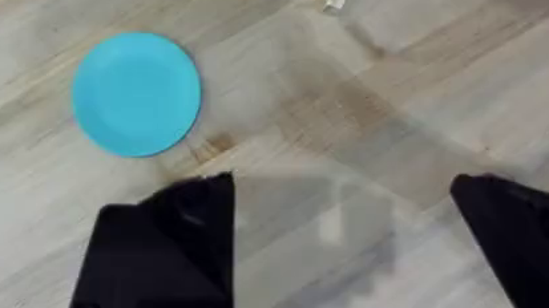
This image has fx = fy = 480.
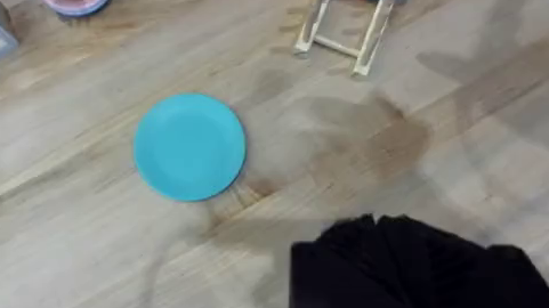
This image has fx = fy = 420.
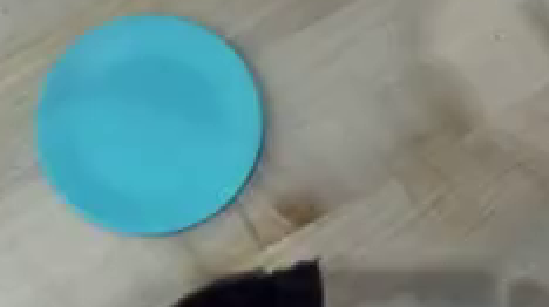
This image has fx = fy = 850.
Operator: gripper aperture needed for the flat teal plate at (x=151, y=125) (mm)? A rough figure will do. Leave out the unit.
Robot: 117
